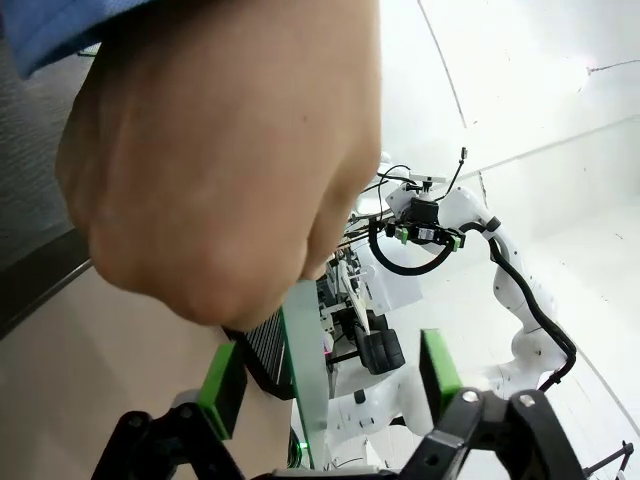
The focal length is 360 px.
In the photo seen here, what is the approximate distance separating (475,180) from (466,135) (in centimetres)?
59.2

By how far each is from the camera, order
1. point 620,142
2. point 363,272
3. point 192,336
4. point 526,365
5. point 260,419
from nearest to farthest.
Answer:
point 192,336 → point 260,419 → point 526,365 → point 363,272 → point 620,142

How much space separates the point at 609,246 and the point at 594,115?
5.849 feet

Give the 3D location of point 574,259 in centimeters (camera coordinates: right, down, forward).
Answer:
(322.4, 17.7, 379.8)

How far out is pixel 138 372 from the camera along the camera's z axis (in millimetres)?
275

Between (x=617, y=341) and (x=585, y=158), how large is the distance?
2716mm

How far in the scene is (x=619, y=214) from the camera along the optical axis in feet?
13.161

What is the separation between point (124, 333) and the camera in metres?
0.278

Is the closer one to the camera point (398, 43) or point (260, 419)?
point (260, 419)

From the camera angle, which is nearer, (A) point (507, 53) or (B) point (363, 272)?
(B) point (363, 272)

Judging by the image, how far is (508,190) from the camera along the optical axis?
166.78 inches

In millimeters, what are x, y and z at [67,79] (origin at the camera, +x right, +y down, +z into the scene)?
(-258, -170, 279)

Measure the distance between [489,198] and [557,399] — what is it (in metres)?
2.684

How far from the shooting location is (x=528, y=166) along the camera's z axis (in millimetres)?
4083

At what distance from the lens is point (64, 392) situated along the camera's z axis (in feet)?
0.626

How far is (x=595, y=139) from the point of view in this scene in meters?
3.850

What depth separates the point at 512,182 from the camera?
4.187 metres

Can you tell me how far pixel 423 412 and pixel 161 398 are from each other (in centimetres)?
62.4

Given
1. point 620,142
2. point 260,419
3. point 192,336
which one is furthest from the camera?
point 620,142

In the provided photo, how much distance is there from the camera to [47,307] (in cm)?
20.4

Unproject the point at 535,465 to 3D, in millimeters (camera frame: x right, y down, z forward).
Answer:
(60, 62, 75)

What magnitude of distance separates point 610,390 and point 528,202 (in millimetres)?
2807

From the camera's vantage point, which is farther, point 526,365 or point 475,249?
point 475,249
